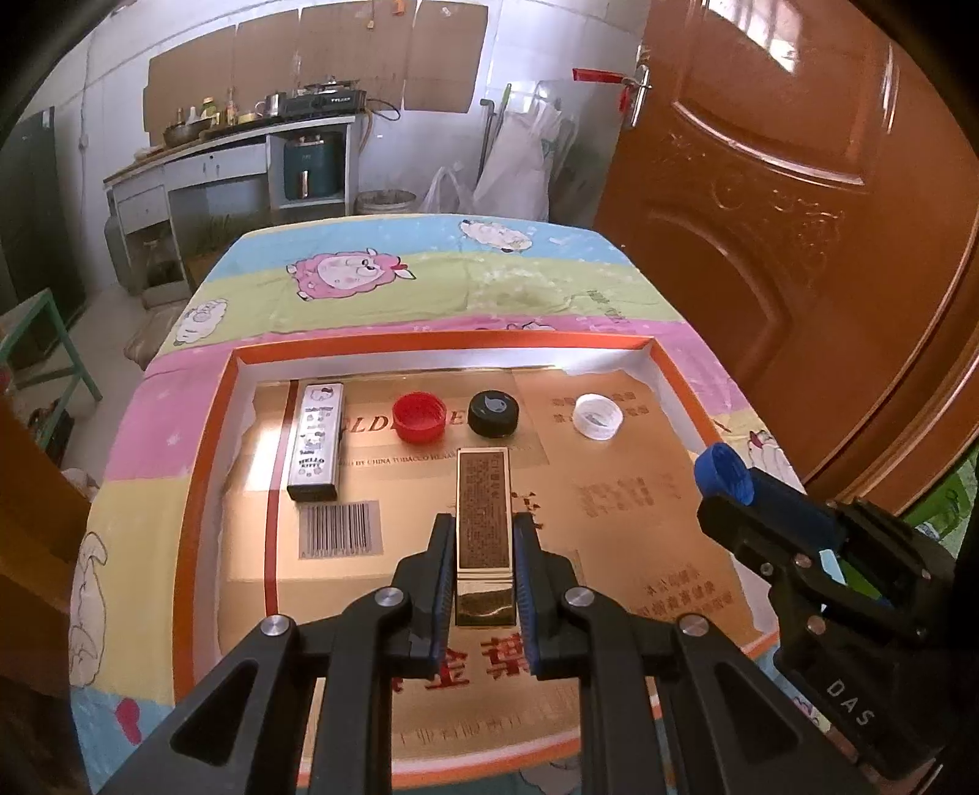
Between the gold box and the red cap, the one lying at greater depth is the red cap.
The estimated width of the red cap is 30 mm.
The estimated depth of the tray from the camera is 149 mm.
